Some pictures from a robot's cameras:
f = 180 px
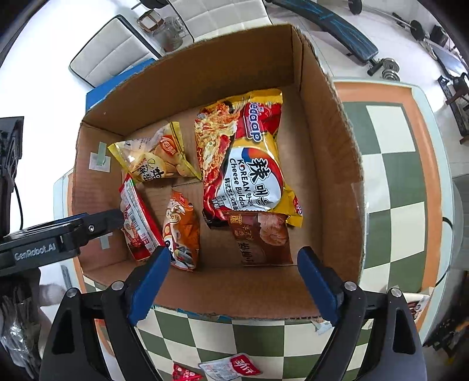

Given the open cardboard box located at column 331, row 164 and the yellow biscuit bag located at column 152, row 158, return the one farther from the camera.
the yellow biscuit bag
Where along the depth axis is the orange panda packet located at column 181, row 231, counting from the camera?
about 8.2 inches
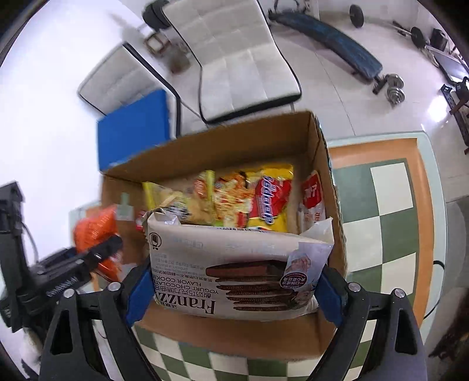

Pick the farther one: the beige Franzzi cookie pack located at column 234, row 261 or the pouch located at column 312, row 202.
the pouch
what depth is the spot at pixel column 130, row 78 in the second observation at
about 22.8 inches
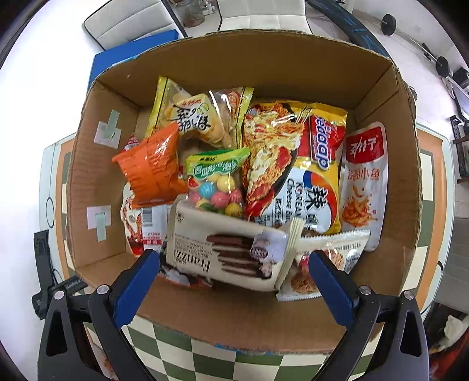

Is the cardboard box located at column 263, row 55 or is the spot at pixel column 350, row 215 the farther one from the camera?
the spot at pixel column 350, row 215
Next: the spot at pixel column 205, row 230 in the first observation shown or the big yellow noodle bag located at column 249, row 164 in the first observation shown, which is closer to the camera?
the big yellow noodle bag located at column 249, row 164 in the first observation shown
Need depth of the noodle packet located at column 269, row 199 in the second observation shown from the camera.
about 8.4 inches
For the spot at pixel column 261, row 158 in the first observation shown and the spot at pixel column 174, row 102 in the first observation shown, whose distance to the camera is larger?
the spot at pixel column 174, row 102 in the first observation shown
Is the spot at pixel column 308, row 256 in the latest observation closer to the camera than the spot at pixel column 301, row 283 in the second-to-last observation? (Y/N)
N
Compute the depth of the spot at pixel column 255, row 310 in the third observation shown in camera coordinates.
about 6.2 inches
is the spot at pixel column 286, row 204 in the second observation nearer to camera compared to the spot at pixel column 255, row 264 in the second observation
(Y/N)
N
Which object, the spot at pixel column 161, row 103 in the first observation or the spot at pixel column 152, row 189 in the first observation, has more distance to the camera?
the spot at pixel column 152, row 189 in the first observation
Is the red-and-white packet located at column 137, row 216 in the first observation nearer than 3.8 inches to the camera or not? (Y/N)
N
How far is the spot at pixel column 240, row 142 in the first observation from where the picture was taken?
about 6.8 inches
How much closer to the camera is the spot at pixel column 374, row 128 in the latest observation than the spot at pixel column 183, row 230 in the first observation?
3.1 inches
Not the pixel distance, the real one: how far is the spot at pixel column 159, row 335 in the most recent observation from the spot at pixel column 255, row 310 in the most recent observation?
about 9.2 inches
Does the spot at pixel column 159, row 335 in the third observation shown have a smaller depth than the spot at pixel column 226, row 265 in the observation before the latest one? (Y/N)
N
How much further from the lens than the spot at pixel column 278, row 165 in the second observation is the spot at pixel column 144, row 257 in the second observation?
about 3.3 inches
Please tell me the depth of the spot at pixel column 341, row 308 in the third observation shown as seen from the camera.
about 2.6 inches
